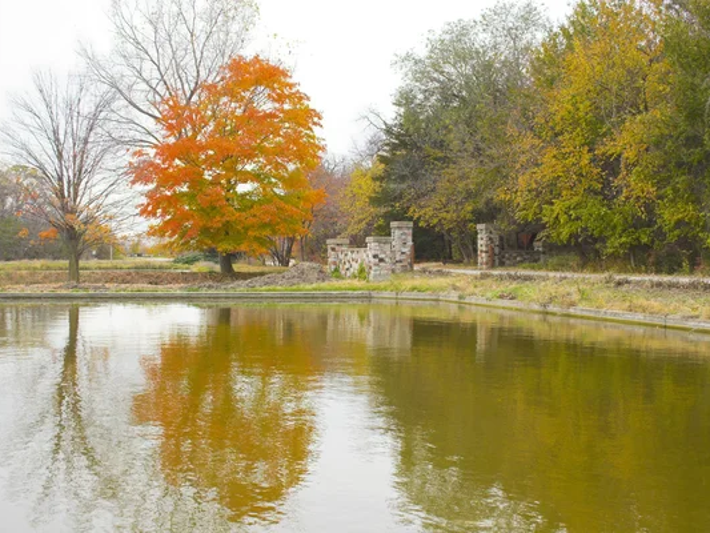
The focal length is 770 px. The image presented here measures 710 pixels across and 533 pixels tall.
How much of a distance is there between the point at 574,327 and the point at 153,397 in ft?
34.7

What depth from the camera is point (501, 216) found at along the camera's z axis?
118 ft

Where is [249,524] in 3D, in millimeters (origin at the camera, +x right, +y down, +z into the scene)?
(-660, 1616, 4830)

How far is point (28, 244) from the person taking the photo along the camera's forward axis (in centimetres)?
5653

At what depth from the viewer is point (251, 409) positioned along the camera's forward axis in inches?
321

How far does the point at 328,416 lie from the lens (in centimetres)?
788

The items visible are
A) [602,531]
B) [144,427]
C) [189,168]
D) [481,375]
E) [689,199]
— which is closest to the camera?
[602,531]

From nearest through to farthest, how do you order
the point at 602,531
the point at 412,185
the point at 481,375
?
the point at 602,531, the point at 481,375, the point at 412,185

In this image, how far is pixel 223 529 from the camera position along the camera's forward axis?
472cm

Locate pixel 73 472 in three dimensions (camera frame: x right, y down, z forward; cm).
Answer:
(-215, 157, 589)

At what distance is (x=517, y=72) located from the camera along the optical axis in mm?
35301

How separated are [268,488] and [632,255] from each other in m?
25.3

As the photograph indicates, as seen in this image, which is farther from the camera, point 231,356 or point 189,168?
point 189,168

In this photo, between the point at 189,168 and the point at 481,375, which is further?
the point at 189,168

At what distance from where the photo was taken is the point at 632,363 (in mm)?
11409

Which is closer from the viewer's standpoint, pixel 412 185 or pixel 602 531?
pixel 602 531

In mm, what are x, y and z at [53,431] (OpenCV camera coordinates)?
(-2811, 1536, 7188)

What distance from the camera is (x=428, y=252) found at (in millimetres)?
44542

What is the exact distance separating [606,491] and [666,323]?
38.4 feet

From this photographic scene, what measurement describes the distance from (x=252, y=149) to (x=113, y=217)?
6.26 metres

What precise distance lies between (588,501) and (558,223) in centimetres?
2623

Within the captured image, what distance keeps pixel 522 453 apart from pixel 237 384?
422cm

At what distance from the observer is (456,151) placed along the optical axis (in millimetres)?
36106
